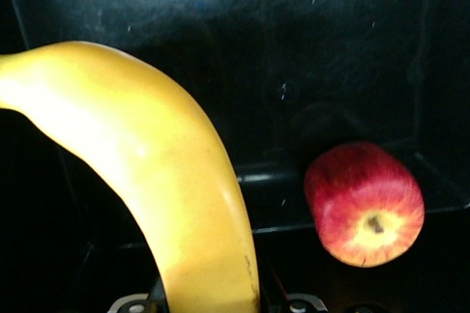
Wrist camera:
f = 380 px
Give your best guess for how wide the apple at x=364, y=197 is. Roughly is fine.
about 6 centimetres
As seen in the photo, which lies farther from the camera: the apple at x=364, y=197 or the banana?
the apple
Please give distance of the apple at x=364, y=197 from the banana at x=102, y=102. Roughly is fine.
about 15 centimetres
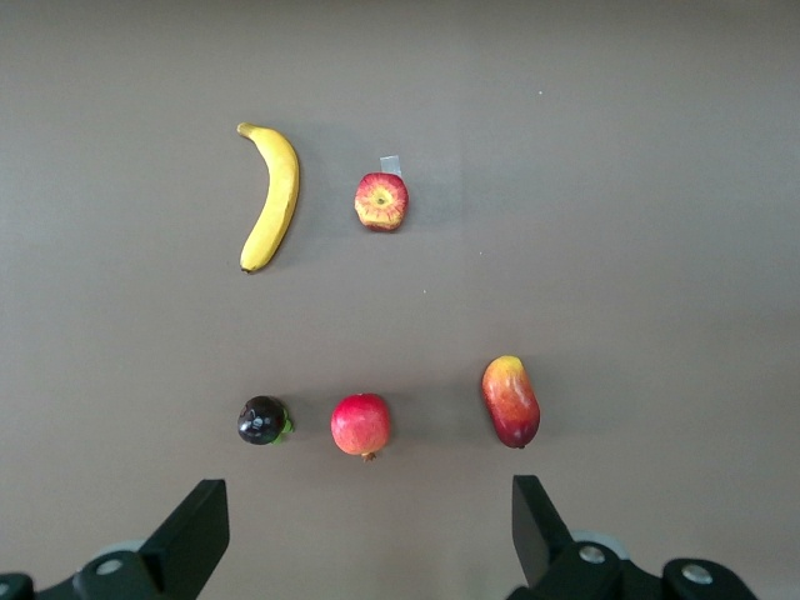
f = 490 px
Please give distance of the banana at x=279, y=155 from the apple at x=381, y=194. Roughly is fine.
about 15 centimetres
